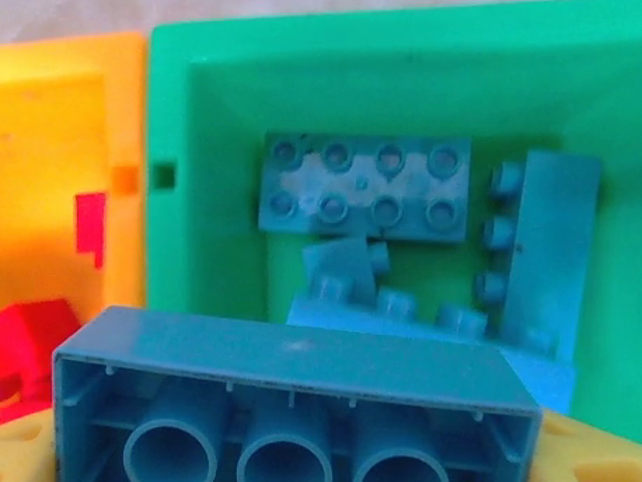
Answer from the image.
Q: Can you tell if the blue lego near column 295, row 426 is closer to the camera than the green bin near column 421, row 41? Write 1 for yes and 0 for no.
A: 1
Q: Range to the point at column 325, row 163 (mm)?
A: Roughly 168 mm from the viewpoint.
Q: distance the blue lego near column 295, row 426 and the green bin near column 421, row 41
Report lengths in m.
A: 0.083 m or so.
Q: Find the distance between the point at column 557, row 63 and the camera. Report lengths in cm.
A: Depth: 12.2 cm.
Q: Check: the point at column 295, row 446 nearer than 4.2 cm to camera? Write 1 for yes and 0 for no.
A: 0
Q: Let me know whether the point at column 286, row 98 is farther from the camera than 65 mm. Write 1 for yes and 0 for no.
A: 1
